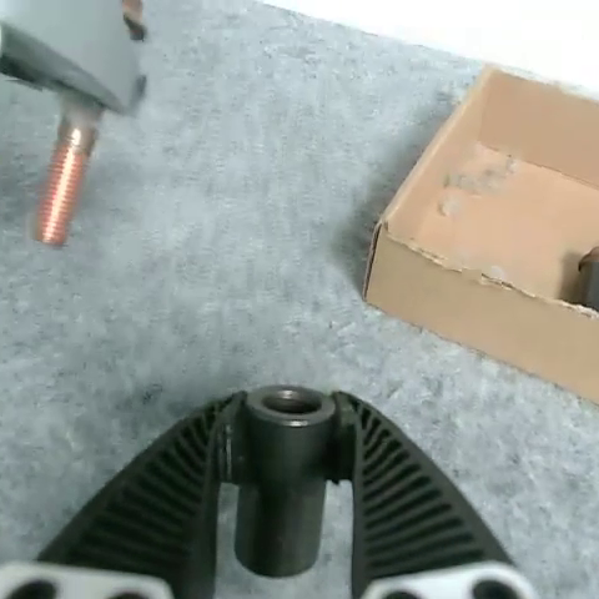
Q: is the cardboard box at (539,174) left or right of the copper-coloured hex-head bolt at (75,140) in this picture?
A: right
Q: Against the copper-coloured hex-head bolt, is the cardboard box at (539,174) farther from or nearer to the camera? Reply farther or closer.
A: farther
